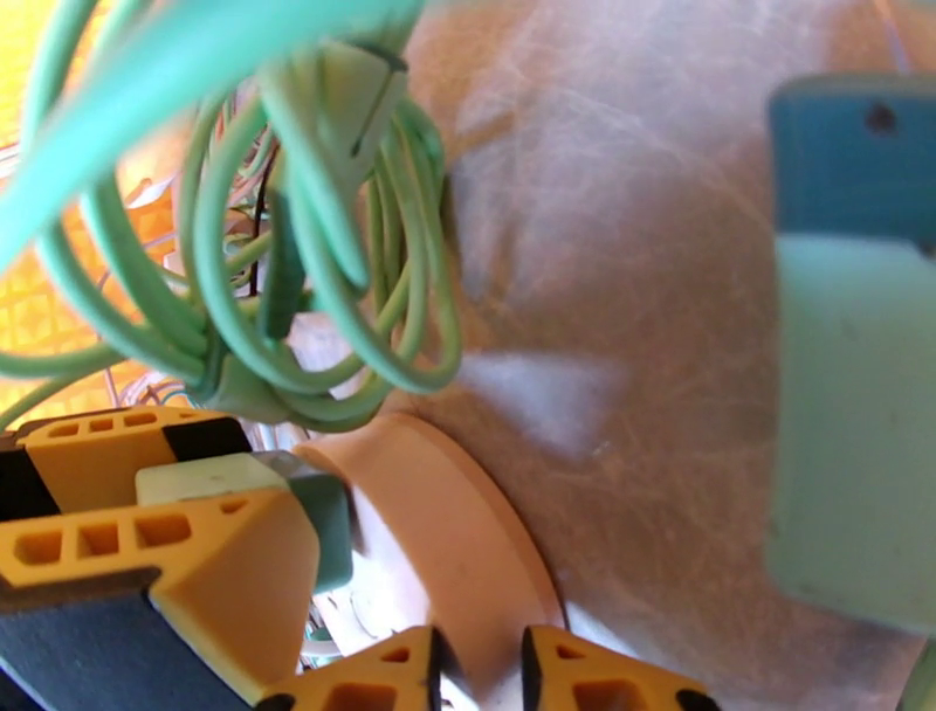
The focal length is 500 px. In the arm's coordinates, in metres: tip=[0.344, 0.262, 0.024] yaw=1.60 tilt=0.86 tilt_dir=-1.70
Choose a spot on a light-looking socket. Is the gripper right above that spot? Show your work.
Light-looking socket: at (433, 525)
Going straight down, the gripper lands at: (494, 625)
Gap right in the picture: about -0.016 m
Gap up in the picture: about 0.017 m
Picture right, in the arm's axes = (cos(yaw), sin(yaw)) = (cos(1.60), sin(1.60)) = (-0.029, 1.000)
Picture up, in the arm's axes = (-sin(yaw), cos(yaw)) = (-1.000, -0.029)
Move = gap right * picture right + gap up * picture up = -0.016 * (-0.029, 1.000) + 0.017 * (-1.000, -0.029) = (-0.017, -0.016) m
Target = tip + move = (0.344, 0.262) + (-0.017, -0.016) = (0.327, 0.246) m
Distance to move = sqrt((-0.017)^2 + (-0.016)^2) = 0.023 m
Lined up (within 0.02 m)? 0.023 >= 0.02, so no
